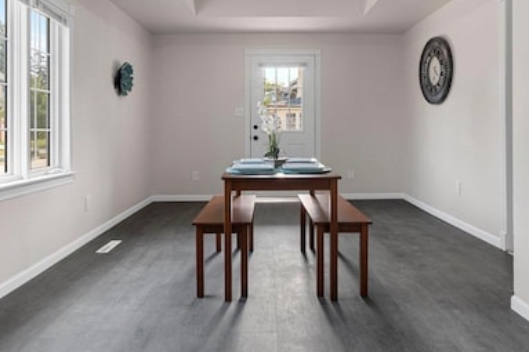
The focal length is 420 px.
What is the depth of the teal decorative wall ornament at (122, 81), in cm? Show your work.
Edge pixels: (124, 62), (124, 96)
Physical size ≈ 37.4 cm
Size in pixels = 96 − 62 = 34 px
Depth = focal length × physical size ÷ size in pixels = 420 × 37.4 ÷ 34 = 462.0 cm
